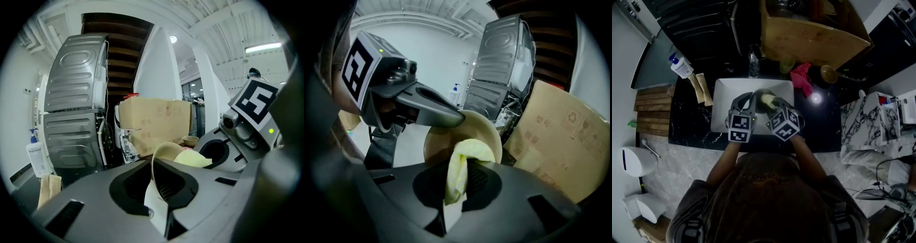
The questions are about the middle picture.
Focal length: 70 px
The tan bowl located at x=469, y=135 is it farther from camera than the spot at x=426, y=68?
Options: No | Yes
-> No
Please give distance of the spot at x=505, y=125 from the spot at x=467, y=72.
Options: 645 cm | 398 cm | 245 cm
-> 245 cm
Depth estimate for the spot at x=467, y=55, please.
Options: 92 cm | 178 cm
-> 178 cm
